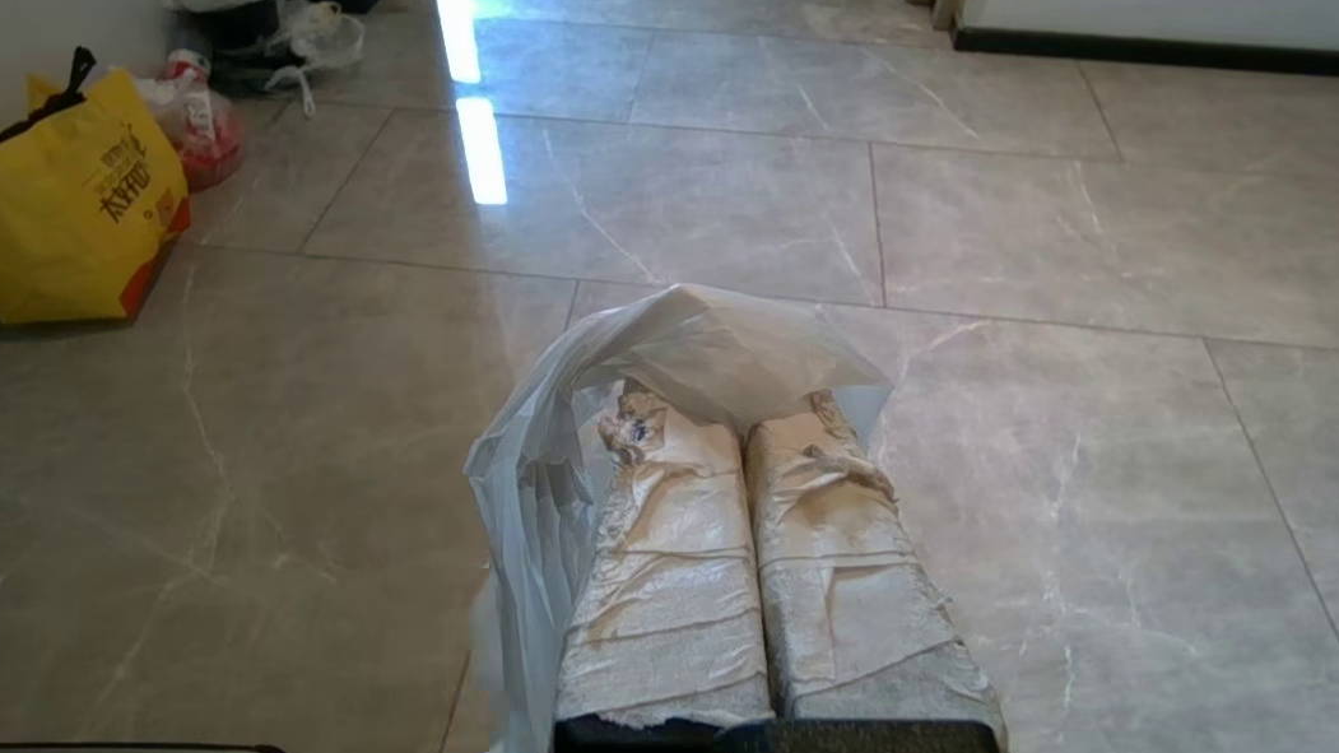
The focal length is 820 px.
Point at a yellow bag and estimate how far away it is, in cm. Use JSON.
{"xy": [66, 198], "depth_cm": 97.1}
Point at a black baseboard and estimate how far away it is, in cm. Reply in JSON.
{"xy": [972, 38], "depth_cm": 159.2}
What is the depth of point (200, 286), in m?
1.126
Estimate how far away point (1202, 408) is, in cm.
99.3
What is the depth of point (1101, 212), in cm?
125.5
